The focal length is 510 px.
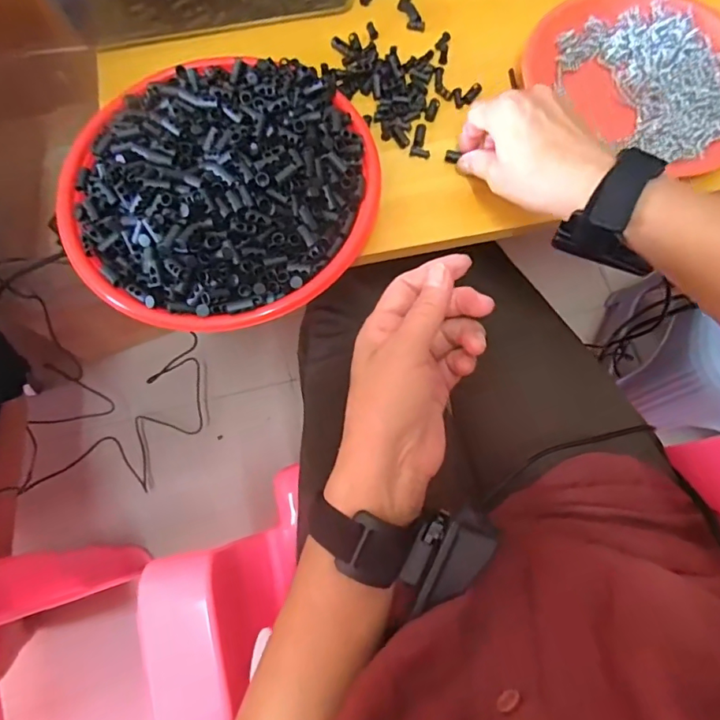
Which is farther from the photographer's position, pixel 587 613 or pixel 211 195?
pixel 211 195

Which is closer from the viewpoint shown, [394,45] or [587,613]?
[587,613]

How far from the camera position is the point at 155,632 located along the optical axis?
1.080ft

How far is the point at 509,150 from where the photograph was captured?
1.137 feet

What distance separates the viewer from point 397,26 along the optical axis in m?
0.47

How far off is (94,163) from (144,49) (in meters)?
0.15

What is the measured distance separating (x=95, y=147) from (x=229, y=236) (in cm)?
13.8

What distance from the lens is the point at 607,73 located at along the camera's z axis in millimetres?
444

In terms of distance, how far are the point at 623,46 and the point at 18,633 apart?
37.55 inches

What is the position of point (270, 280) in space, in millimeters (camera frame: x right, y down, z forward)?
(-64, -58, 369)

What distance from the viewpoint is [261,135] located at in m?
0.38

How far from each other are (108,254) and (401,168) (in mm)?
240

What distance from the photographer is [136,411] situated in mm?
850

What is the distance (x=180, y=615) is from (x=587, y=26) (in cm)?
57.9

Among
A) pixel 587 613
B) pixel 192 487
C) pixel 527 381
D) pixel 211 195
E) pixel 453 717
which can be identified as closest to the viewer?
pixel 453 717

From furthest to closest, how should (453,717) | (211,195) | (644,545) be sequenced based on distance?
(211,195) → (644,545) → (453,717)

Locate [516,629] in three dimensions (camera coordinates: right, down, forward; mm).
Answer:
(85, 145, 273)

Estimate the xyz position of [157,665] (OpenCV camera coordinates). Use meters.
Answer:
(-0.130, 0.196, 0.325)

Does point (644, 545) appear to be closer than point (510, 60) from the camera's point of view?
Yes

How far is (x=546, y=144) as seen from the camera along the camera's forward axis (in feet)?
1.08

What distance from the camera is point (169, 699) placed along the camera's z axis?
0.33 metres

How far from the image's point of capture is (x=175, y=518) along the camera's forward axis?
829mm

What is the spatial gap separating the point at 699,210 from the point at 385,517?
24.4cm
